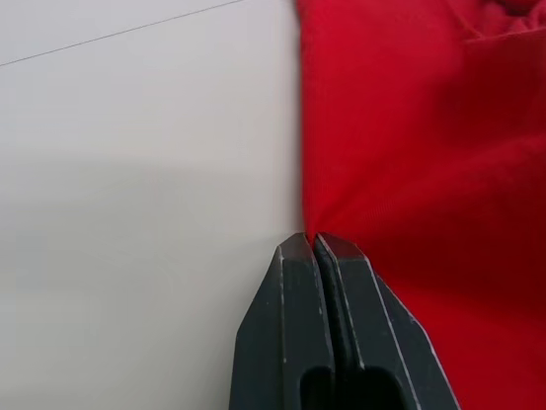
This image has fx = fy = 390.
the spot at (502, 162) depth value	10 cm.
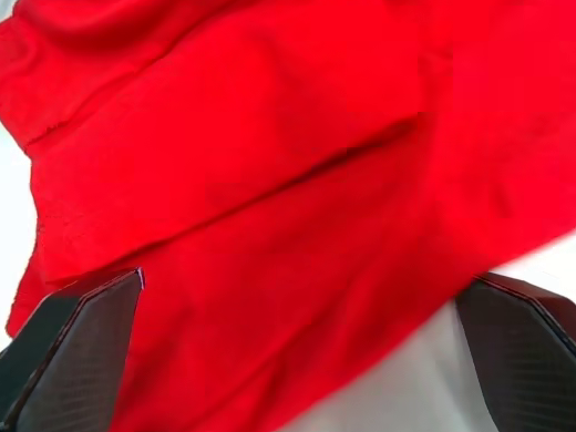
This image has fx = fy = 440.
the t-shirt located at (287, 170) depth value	11 cm.
